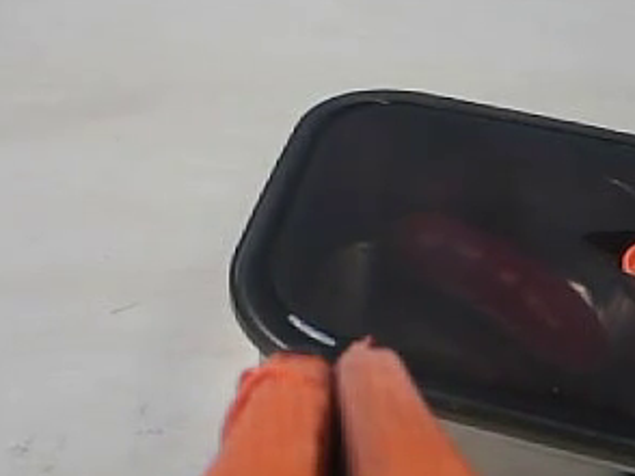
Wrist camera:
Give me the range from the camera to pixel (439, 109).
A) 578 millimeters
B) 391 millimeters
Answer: B)
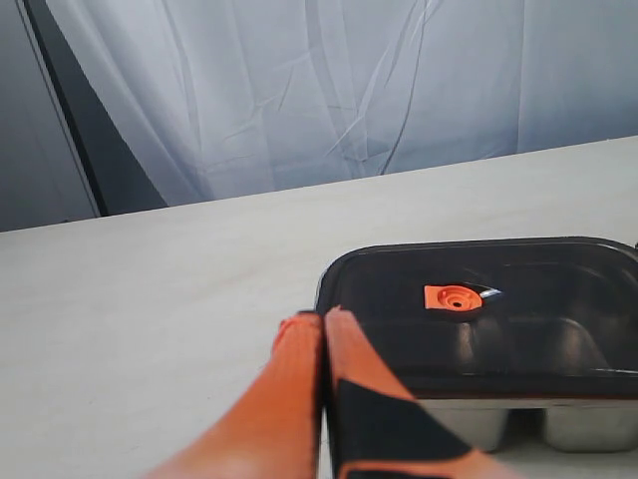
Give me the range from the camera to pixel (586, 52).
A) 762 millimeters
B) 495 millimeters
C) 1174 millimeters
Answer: A)
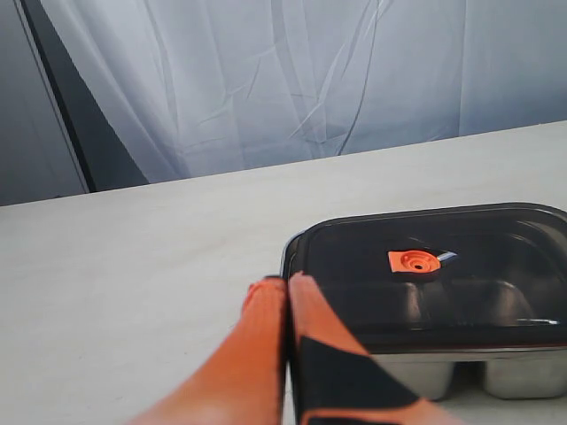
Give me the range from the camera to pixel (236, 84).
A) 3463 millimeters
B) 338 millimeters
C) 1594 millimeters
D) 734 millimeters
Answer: D)
